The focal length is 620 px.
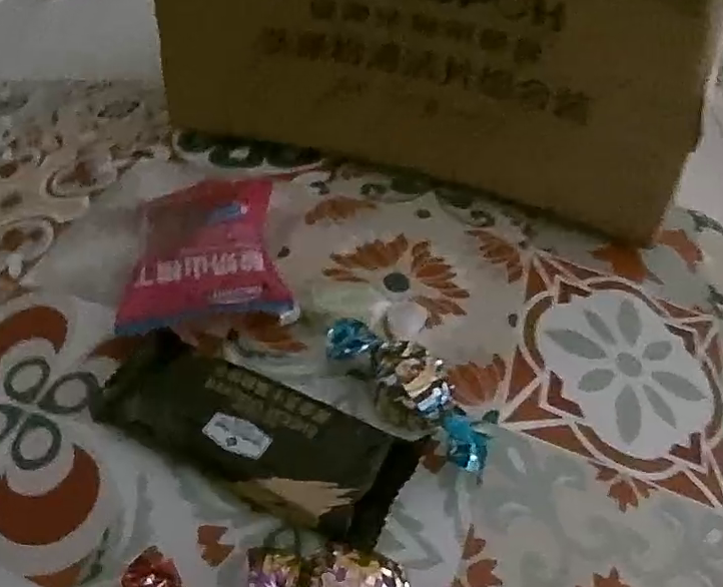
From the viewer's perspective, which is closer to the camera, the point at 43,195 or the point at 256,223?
the point at 256,223

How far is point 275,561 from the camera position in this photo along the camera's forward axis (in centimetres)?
13.3

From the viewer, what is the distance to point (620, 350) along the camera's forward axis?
0.218 metres

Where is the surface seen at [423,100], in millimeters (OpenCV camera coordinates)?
(28, -80, 249)

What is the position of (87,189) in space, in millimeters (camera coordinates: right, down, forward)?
(-121, -53, 265)

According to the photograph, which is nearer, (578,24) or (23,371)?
(23,371)

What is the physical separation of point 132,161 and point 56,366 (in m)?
0.133

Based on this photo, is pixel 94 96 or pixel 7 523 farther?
pixel 94 96

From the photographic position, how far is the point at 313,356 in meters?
0.197

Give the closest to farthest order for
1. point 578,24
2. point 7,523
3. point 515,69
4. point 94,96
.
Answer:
point 7,523
point 578,24
point 515,69
point 94,96

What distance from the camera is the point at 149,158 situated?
0.287 metres

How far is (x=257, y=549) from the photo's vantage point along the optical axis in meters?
0.137

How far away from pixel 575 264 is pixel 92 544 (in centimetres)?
21.0

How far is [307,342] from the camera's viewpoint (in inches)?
7.89

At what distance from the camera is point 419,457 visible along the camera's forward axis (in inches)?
6.24

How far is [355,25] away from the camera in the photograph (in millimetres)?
235

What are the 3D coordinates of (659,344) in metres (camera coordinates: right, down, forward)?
(0.118, 0.012, 0.223)

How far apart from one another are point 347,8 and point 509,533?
196 millimetres

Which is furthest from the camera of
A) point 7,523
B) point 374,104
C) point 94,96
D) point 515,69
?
point 94,96

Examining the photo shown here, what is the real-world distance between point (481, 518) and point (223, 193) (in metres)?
0.145

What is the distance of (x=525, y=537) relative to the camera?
0.517 ft

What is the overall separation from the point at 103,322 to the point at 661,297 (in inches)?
8.77

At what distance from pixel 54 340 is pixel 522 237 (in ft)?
0.621
